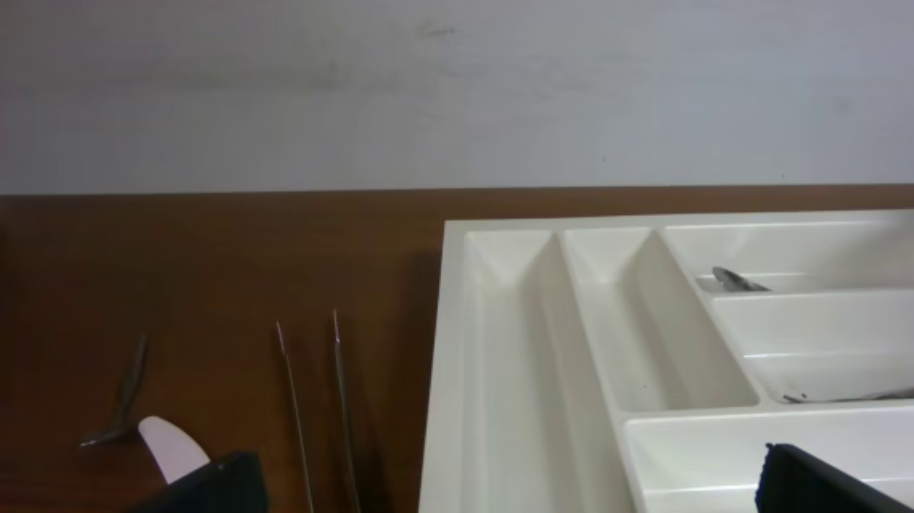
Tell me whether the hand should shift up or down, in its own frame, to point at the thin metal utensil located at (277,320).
down
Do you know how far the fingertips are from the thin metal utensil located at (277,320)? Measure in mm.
354 mm
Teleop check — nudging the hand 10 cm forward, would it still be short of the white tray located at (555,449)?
yep
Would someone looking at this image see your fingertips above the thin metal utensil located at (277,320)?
nope
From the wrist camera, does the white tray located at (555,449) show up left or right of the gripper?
right
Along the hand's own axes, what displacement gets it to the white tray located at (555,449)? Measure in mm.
23 mm to the right, 143 mm down and 160 mm forward
